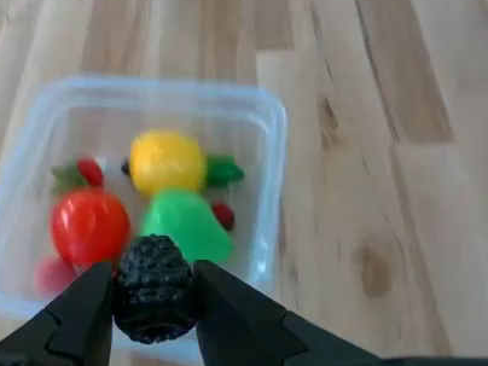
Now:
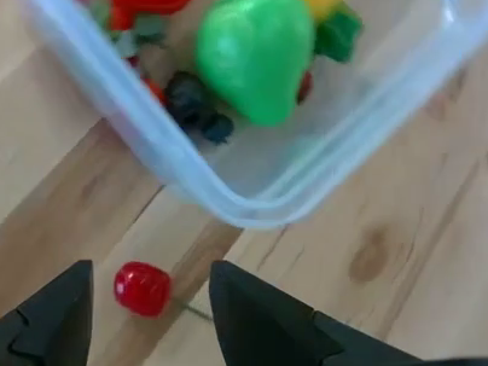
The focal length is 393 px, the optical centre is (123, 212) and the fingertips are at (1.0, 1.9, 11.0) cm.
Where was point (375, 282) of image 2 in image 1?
[393, 288]
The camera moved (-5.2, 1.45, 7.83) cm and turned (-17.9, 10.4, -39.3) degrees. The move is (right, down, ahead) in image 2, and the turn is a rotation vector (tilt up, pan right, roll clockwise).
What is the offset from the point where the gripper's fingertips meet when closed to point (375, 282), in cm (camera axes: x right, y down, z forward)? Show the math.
Match in image 1: (393, 288)
Lens distortion: small
Corrected for the turn = (393, 288) rotated by (17.9, -10.4, 39.3) degrees = (236, 282)
Shift in x = 236 − 375 = -139 px
Pixels from centre = 236 − 123 = 113 px
Depth = (focal length × move right − pixels from centre × move ahead) / shift = (393 × (-5.2) − 113 × 7.83) / (-139) = (-2043.6 − 884.79) / (-139) = -2928.39 / (-139) = 21.1 cm
Right of the camera = (x − centre x) × depth / focal length = (375 − 123) × 21.1 / 393 = 13.5 cm
Down from the camera = (y − centre y) × depth / focal length = (282 − 212) × 21.1 / 393 = 3.8 cm
From the fingertips = (right, down, depth) − fingertips = (13.5, 3.8, 21.1) − (1.0, 1.9, 11.0) = (12.5, 1.9, 10.1) cm
Between the fingers? no
